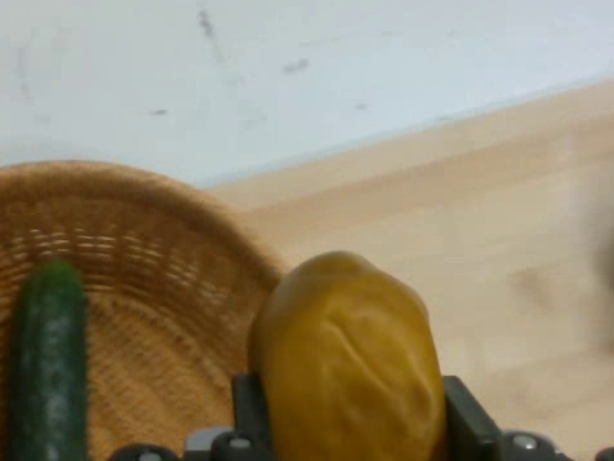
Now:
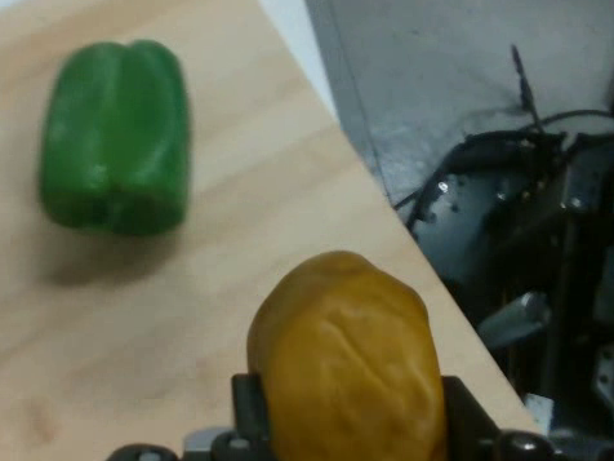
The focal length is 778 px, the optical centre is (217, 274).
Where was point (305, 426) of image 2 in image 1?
moved
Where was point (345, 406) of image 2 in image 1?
moved
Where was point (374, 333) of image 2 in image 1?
moved
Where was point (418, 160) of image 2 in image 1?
out of view
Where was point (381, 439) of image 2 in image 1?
moved
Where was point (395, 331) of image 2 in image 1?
moved
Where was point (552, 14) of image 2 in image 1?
out of view
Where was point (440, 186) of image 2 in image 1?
out of view
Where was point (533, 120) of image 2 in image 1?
out of view
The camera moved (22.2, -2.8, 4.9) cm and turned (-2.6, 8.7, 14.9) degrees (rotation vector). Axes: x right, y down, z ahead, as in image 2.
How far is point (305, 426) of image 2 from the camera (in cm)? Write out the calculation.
Same point in image 1: it moved, so can't triangulate
Depth by eye ≈ 16.6 cm
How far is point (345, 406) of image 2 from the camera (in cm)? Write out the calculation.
Same point in image 1: it moved, so can't triangulate
Depth by eye ≈ 16.4 cm
